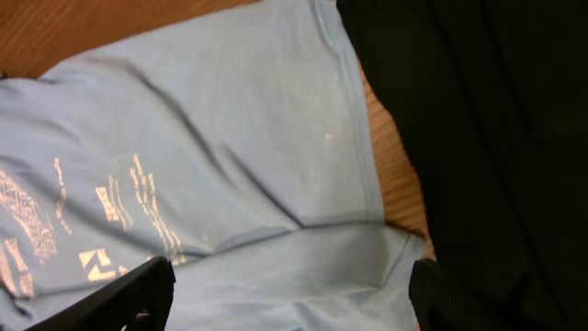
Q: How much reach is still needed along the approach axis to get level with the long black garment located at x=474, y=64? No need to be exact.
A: Counting only the direction the gripper points, the long black garment is ahead of the jaw tips by 156 millimeters.
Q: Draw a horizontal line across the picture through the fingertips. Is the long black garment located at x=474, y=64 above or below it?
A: The long black garment located at x=474, y=64 appears above the fingertips in the picture.
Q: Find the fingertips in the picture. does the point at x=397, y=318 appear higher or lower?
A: In the picture, the point at x=397, y=318 appears lower than the fingertips.
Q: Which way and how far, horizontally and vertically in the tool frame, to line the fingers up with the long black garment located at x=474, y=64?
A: Aligning the claw with the long black garment located at x=474, y=64 in gripper coordinates takes 133 millimeters right and 48 millimeters up.
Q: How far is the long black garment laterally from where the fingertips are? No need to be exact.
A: Centering the tool tip on the long black garment calls for a sideways translation of 133 millimeters right.
